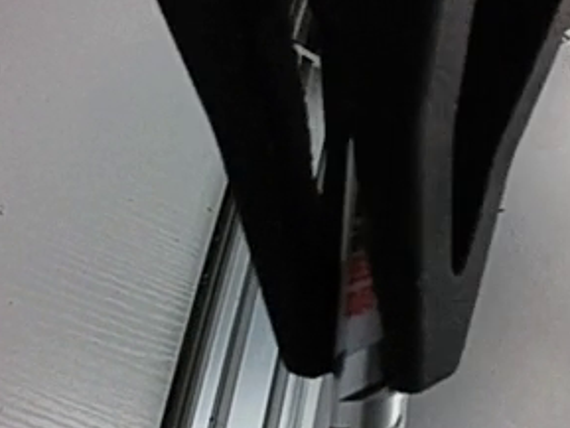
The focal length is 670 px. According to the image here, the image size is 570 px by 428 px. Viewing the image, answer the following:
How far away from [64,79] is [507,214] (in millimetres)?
356

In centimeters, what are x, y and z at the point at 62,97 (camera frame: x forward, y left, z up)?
(35.7, 12.4, 6.5)

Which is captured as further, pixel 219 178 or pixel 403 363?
pixel 219 178

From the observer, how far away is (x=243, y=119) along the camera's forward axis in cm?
8.1

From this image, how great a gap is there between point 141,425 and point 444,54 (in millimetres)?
291

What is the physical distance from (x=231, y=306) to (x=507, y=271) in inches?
9.73

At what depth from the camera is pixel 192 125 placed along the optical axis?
0.399 m

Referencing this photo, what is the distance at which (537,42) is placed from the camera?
94 millimetres

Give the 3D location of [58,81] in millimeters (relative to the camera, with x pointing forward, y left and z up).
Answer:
(359, 128, 74)

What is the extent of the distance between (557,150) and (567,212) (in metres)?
0.067

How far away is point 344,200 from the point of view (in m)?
0.089

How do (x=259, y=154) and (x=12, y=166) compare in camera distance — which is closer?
(x=259, y=154)

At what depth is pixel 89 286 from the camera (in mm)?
329

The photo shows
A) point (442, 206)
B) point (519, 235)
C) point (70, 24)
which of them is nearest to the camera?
point (442, 206)

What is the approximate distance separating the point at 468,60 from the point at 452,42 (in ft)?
0.099

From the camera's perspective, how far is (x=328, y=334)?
3.48 inches

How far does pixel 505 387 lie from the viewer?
1.494 feet

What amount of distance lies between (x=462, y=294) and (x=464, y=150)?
0.020 meters

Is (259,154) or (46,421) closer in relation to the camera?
(259,154)

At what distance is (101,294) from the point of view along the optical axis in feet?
1.085

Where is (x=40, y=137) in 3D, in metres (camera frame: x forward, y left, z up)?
(0.341, 0.130, 0.041)

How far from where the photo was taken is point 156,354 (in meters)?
0.335

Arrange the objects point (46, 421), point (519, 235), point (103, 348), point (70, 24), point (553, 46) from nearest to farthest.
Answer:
point (553, 46), point (46, 421), point (103, 348), point (70, 24), point (519, 235)
